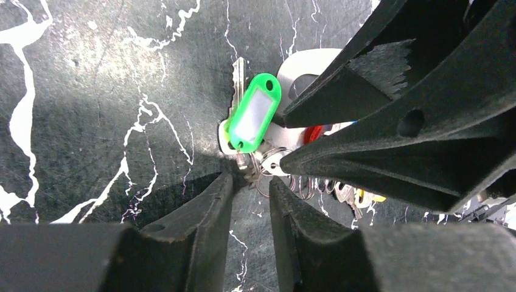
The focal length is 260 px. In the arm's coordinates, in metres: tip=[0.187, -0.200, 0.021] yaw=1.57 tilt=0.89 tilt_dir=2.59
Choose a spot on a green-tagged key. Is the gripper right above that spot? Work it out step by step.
Green-tagged key: pixel (251, 118)
Spot straight below the gripper: (241, 176)
Offset right in the image ≈ 0.003 m
Offset up in the image ≈ 0.034 m
Image right, in the arm's axes = (cos(yaw), sin(yaw)) = (cos(1.57), sin(1.57)) = (0.001, 1.000)
Image up, in the arm's axes = (-sin(yaw), cos(yaw)) = (-1.000, 0.001)
Move = offset right * image right + offset up * image up = 0.003 * (0.001, 1.000) + 0.034 * (-1.000, 0.001) = (-0.034, 0.003) m
Target = tip + move = (0.187, -0.200) + (-0.034, 0.003) = (0.153, -0.197) m
Distance to move = sqrt((-0.034)^2 + 0.003^2) = 0.034 m
Lined up (within 0.02 m)? 0.034 >= 0.02, so no
